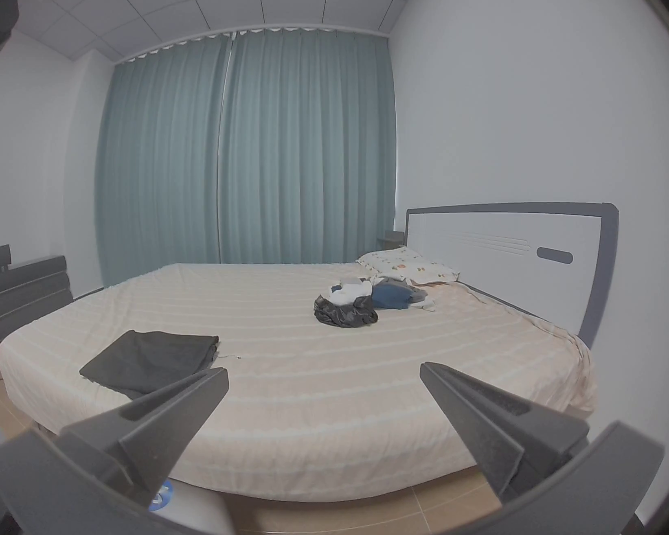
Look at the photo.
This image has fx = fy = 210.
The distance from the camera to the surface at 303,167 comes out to 181 cm.
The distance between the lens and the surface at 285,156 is 176 cm.
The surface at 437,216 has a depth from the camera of 133 cm.
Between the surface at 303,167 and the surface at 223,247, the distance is 107 cm.
